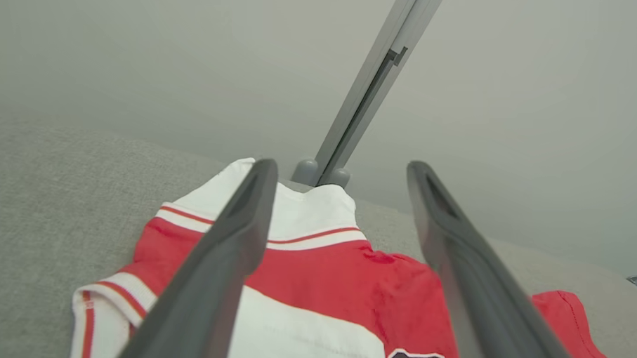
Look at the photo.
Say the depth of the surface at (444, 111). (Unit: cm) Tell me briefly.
Maybe 62.8 centimetres.
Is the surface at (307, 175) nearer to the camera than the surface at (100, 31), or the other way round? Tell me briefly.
The nearer one is the surface at (100, 31).
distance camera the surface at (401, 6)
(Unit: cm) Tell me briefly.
It's about 51.3 centimetres away.
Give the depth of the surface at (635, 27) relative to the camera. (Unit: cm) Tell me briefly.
It's 54.2 centimetres away.
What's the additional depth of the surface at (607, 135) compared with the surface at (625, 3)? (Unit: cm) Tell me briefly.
Depth difference is 15.3 centimetres.
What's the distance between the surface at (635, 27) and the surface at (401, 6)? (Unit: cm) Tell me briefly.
approx 45.4 centimetres
